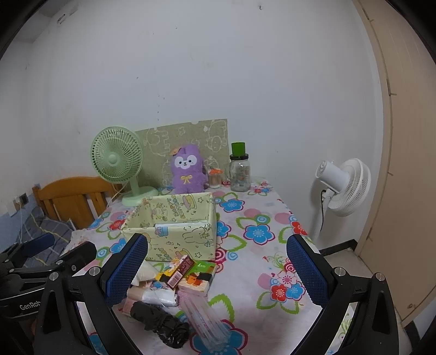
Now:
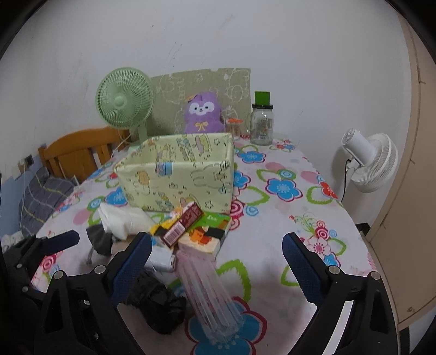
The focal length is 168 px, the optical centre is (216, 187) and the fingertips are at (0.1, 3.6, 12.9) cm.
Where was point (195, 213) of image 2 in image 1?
[188, 263]
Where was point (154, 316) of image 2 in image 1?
[167, 336]
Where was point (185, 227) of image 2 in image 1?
[182, 274]
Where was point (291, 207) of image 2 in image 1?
[264, 249]
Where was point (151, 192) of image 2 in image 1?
[152, 247]
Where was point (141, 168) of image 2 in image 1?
[143, 230]
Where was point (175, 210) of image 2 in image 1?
[173, 261]
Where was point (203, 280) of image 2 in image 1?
[199, 309]
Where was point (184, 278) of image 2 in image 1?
[185, 309]
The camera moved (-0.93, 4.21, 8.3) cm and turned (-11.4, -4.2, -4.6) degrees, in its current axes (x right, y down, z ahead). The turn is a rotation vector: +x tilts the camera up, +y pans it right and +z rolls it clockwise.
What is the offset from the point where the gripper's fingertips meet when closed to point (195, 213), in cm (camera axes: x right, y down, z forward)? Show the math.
Match in image 1: (188, 263)
Lens distortion: too large to triangulate
Estimated depth ≈ 23.0 cm
Right of the camera = (x − centre x) × depth ÷ focal length = (195 − 216) × 23.0 ÷ 168 = -2.9 cm
Down from the camera = (y − centre y) × depth ÷ focal length = (213 − 187) × 23.0 ÷ 168 = 3.6 cm
Offset = (right, down, depth) − fingertips = (-2.9, 3.6, 23.0) − (0.1, 3.6, 12.9) = (-3.0, 0.0, 10.1) cm
Between the fingers? no
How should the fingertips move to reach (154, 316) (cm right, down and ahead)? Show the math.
Match in image 1: (167, 336)
Lens distortion: too large to triangulate
Estimated depth ≈ 12.0 cm
Right of the camera ≈ -6.1 cm
Down from the camera ≈ 12.7 cm
Offset = (right, down, depth) − fingertips = (-6.1, 12.7, 12.0) − (0.1, 3.6, 12.9) = (-6.2, 9.1, -0.9) cm
Between the fingers? no
